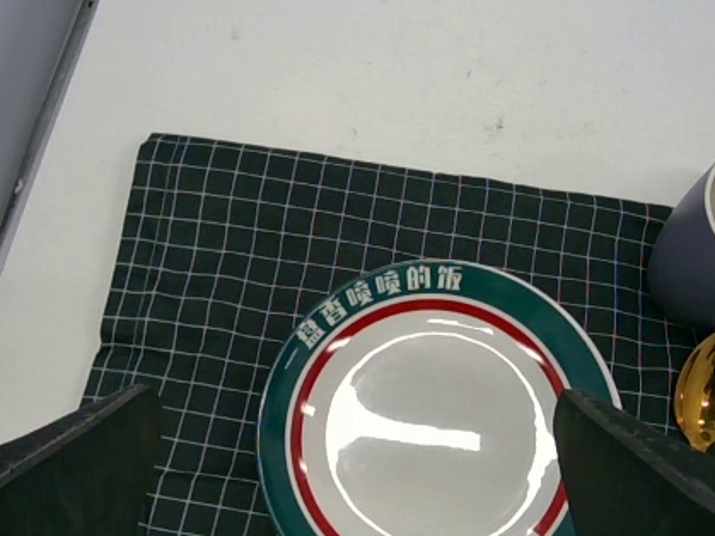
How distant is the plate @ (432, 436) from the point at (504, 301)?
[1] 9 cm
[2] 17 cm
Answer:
1
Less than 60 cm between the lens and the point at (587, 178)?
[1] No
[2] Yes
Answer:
2
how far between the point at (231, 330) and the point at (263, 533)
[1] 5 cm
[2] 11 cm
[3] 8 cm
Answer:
2
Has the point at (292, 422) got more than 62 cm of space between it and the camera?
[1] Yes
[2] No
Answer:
2
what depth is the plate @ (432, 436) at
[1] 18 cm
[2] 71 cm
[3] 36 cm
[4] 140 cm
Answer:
3
